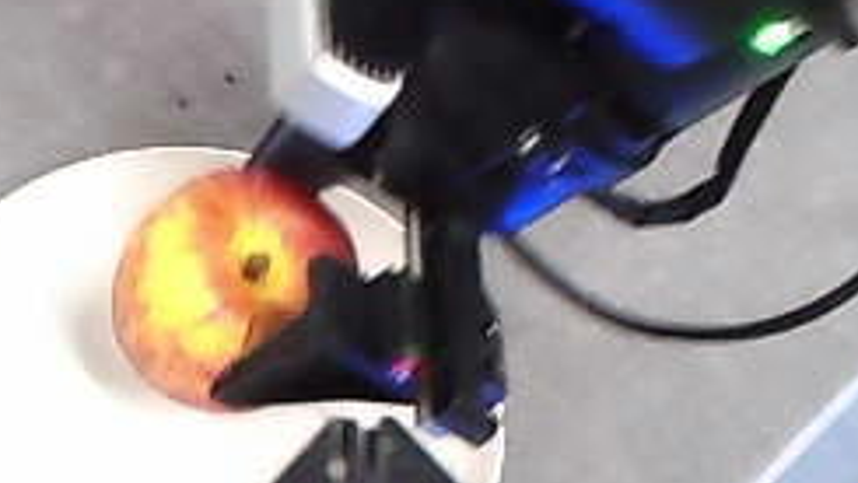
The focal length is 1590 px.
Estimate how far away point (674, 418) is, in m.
0.582
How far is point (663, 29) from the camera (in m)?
0.358
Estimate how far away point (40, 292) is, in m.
0.544
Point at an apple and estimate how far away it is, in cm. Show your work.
Location: (222, 250)
Opposite edges: (132, 362), (301, 189)
Size in the image = √((301 − 132)² + (362 − 189)²) = 242 px
True size ≈ 7.5 cm
Depth = focal length × true size ÷ size in the image = 1590 × 7.5 ÷ 242 = 49.3 cm
